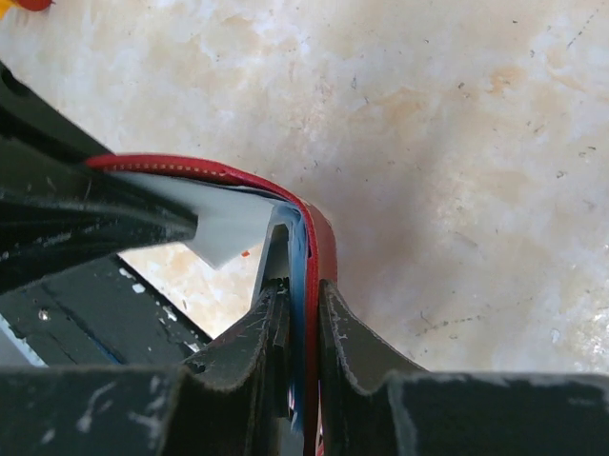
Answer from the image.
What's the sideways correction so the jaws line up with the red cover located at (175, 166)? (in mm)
40 millimetres left
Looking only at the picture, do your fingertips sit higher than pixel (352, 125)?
no
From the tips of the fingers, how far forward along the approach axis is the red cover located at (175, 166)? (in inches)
0.8 inches
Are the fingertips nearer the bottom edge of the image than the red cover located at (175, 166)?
yes
